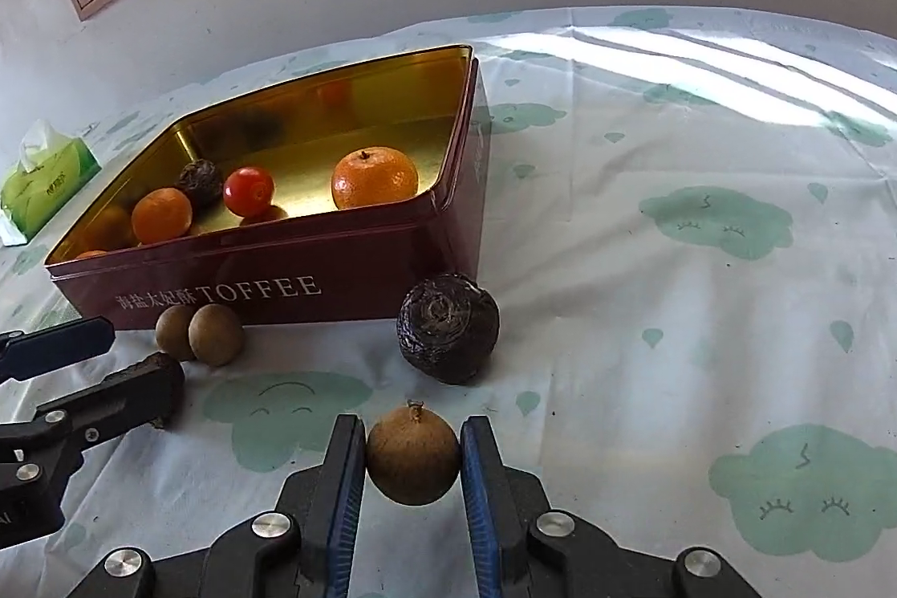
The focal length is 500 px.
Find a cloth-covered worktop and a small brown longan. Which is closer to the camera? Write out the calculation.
Cloth-covered worktop: pixel (775, 321), depth ≈ 14.1 cm
Small brown longan: pixel (412, 456), depth ≈ 11.0 cm
Depths: 11.0 < 14.1
Closer: small brown longan
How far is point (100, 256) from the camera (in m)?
0.202
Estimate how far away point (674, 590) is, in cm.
6.3
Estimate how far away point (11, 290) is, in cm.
34.8
